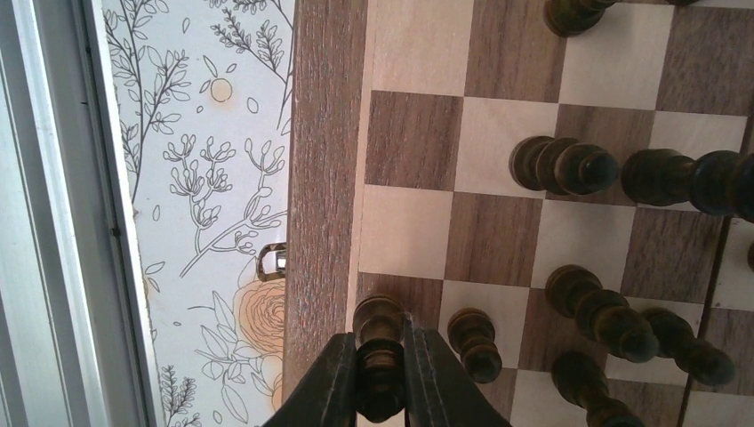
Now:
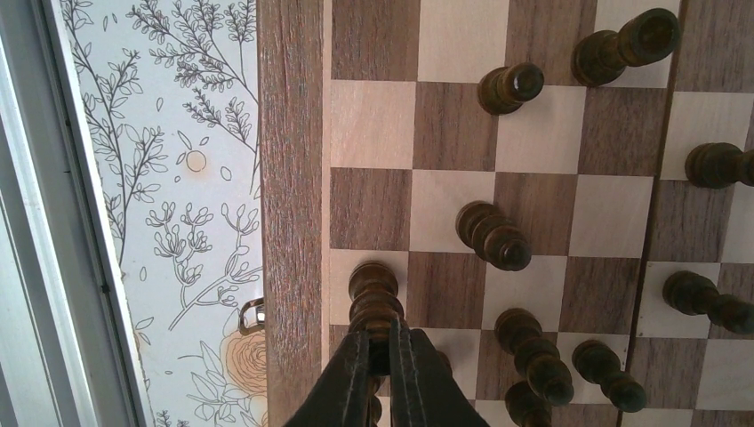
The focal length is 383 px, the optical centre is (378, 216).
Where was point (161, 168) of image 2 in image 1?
[183, 96]
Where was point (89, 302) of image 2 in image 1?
[98, 242]
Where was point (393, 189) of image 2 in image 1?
[440, 118]
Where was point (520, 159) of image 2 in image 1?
[589, 90]
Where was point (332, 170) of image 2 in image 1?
[373, 93]
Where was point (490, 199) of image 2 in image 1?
[551, 135]
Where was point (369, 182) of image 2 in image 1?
[414, 110]
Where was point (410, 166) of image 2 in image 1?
[461, 93]
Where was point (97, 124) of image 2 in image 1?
[118, 44]
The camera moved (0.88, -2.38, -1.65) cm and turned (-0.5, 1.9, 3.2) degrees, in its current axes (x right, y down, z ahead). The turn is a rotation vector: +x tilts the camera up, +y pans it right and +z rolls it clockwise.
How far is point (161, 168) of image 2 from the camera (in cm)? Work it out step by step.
Same point in image 1: (183, 96)
Lens distortion: small
Corrected for the turn = (183, 96) rotated by (0.5, -1.9, -3.2) degrees = (159, 102)
Disparity in y = 102 - 168 = -66 px
Pixels from centre = 102 - 216 = -114 px
Depth = (focal length * move down - pixels from centre * move ahead) / disparity = (383 * (-2.38) - (-114) * (-1.65)) / (-66) = (-911.54 - 188.1) / (-66) = -1099.64 / (-66) = 16.7 cm
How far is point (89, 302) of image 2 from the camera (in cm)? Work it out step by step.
Same point in image 1: (98, 242)
Lens distortion: small
Corrected for the turn = (98, 242) rotated by (0.5, -1.9, -3.2) degrees = (80, 256)
Disparity in y = 256 - 302 = -46 px
Pixels from centre = 256 - 216 = 40 px
Depth = (focal length * move down - pixels from centre * move ahead) / disparity = (383 * (-2.38) - 40 * (-1.65)) / (-46) = (-911.54 - (-66)) / (-46) = -845.54 / (-46) = 18.4 cm
